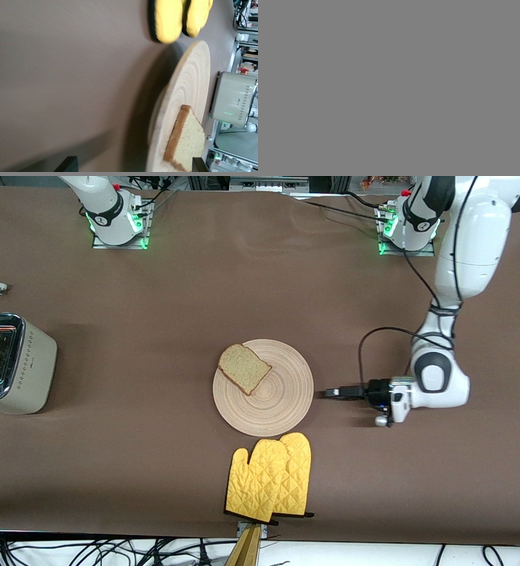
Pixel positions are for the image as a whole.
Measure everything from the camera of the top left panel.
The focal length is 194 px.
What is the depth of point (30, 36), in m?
0.106
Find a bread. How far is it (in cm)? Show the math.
Pixel: (190, 140)
Edge pixels: (177, 168), (196, 117)
Span in the image = √((196 - 177)² + (168 - 117)²) = 54 px
True span ≈ 9.2 cm
Depth = focal length × true span / span in the image = 194 × 9.2 / 54 = 33.1 cm
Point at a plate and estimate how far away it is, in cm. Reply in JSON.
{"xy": [184, 96], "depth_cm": 30.5}
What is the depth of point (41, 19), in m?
0.109
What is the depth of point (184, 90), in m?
0.296
